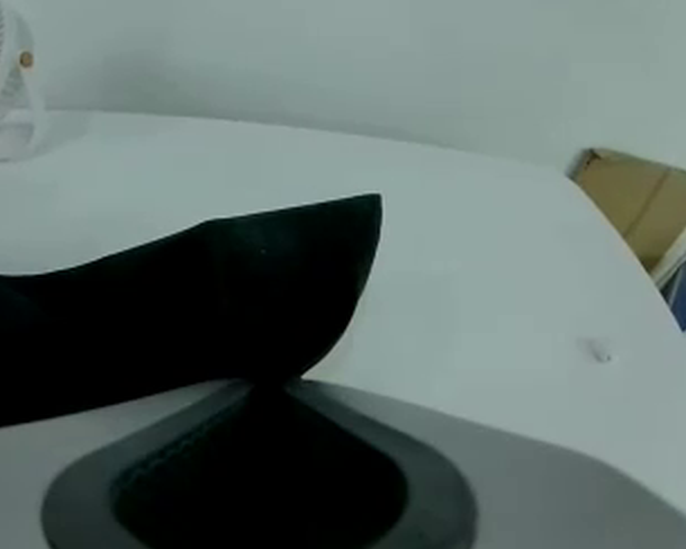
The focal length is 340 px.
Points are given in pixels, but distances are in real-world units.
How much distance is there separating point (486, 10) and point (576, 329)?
0.407 metres

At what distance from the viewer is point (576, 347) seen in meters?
0.240

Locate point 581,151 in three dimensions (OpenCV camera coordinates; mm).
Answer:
(456, -209, 568)

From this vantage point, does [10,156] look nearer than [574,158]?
Yes

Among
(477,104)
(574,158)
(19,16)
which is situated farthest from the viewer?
(574,158)

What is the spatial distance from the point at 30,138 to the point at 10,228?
0.152m

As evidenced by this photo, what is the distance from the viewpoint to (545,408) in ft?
0.681

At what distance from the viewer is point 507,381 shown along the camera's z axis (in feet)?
0.708

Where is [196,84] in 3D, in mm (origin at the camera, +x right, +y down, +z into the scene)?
(-198, -263, 393)

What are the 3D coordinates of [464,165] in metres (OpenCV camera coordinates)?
(0.142, -0.120, 0.374)

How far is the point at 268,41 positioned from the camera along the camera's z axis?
36.9 cm

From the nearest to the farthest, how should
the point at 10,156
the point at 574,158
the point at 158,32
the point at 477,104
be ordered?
the point at 10,156, the point at 158,32, the point at 477,104, the point at 574,158

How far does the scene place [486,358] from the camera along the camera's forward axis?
0.736ft

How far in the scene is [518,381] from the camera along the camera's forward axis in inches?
8.54

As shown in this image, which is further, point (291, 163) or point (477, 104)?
point (477, 104)

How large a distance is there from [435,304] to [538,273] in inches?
4.38

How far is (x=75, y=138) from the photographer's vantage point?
0.292 meters

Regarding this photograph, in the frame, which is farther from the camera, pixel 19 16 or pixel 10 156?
pixel 10 156

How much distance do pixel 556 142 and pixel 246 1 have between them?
560 mm

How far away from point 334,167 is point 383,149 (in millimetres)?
73

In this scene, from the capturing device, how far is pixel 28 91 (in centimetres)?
21.1

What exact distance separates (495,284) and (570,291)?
0.074 m

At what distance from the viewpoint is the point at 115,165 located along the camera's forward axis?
277 mm
